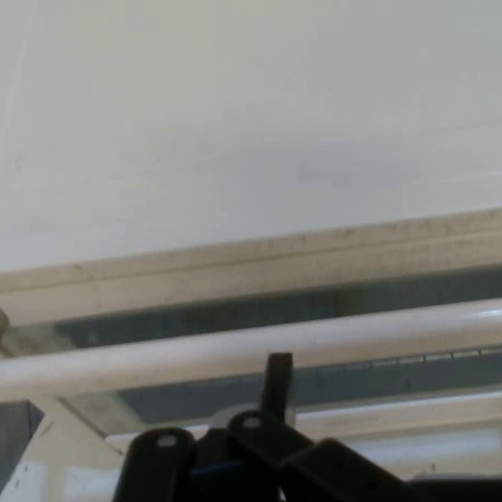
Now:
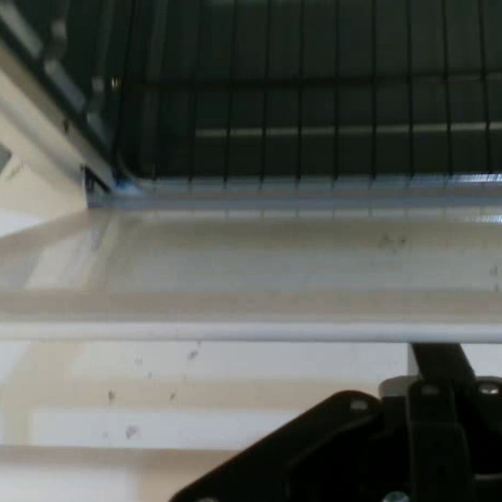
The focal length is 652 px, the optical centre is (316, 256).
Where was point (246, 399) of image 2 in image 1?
out of view
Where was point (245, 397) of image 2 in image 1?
out of view
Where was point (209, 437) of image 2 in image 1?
out of view
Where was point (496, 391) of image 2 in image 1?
on the gripper
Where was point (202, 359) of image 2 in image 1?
out of view
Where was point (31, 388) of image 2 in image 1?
out of view
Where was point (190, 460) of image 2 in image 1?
out of view
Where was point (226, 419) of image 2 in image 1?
out of view
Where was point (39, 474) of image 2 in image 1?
out of view
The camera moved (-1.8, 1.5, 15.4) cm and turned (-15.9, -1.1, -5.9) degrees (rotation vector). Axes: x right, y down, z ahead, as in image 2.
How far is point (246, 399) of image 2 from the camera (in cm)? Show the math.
Same point in image 1: out of view, so can't triangulate
Depth ~ 36.5 cm
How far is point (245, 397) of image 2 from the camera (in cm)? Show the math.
Same point in image 1: out of view, so can't triangulate
Depth ~ 36.6 cm
